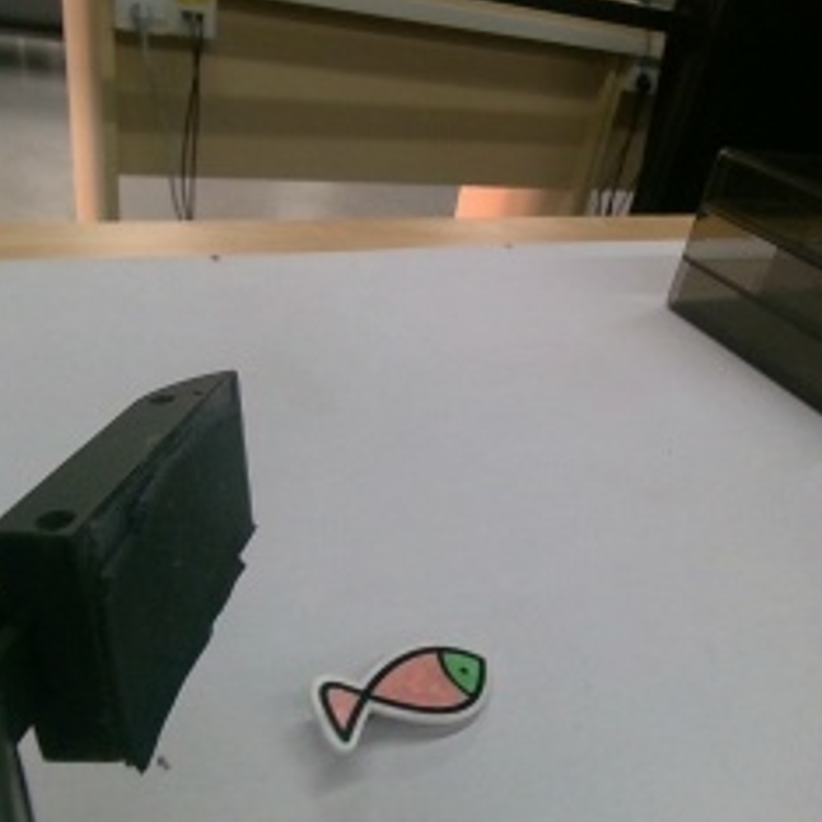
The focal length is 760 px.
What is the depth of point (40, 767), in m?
0.172
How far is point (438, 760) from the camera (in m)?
0.194
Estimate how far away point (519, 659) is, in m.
0.227
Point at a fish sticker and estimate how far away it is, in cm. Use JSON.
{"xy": [428, 687], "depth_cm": 20.5}
